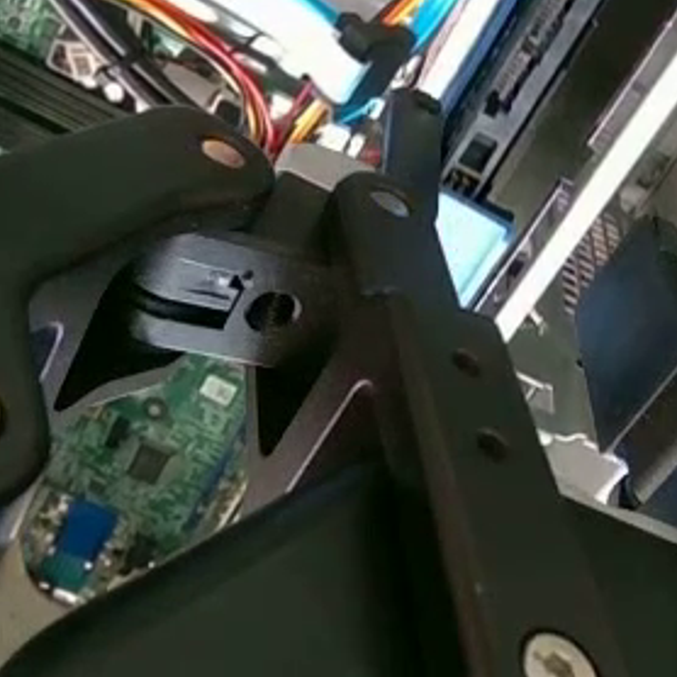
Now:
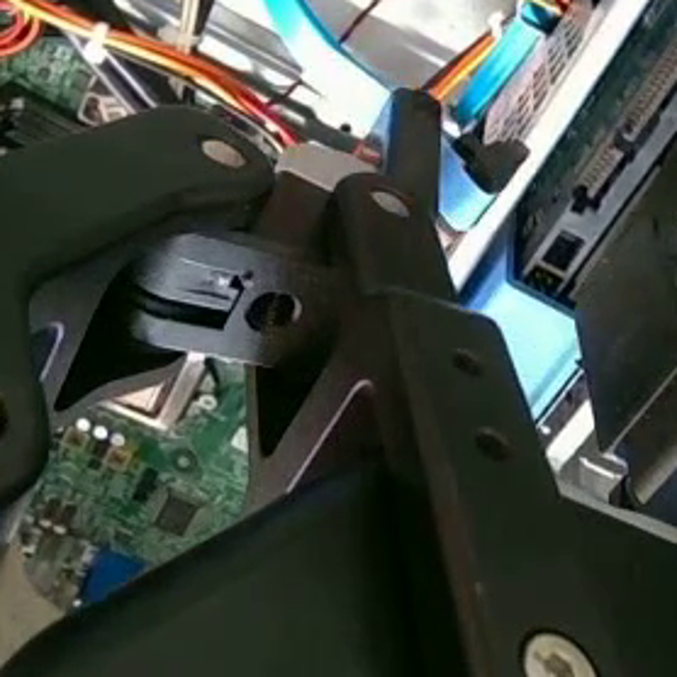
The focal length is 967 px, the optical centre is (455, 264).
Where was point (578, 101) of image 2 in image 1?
[492, 12]
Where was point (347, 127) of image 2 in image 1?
[307, 77]
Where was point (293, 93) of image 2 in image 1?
[255, 43]
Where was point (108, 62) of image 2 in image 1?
out of view
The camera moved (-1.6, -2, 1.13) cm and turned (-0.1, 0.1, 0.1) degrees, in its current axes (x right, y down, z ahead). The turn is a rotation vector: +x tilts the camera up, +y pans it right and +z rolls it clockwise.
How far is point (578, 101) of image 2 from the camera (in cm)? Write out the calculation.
In image 1: (492, 12)
Lens distortion: small
With the camera's turn undone = (492, 12) rotated by (0.1, -0.1, -0.1) degrees = (490, 10)
Disparity in y = 10 - 101 = -91 px
Pixels from centre = 10 - 264 = -254 px
Depth = (focal length * move down - pixels from centre * move ahead) / disparity = (967 * (-2) - (-254) * 1.13) / (-91) = (-1934 - (-287.02)) / (-91) = -1646.98 / (-91) = 18.1 cm
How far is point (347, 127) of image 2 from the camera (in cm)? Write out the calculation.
In image 1: (307, 77)
Lens distortion: small
With the camera's turn undone = (307, 77) rotated by (0.1, -0.1, -0.1) degrees = (305, 75)
Disparity in y = 75 - 127 = -52 px
Pixels from centre = 75 - 264 = -189 px
Depth = (focal length * move down - pixels from centre * move ahead) / disparity = (967 * (-2) - (-189) * 1.13) / (-52) = (-1934 - (-213.57)) / (-52) = -1720.43 / (-52) = 33.1 cm
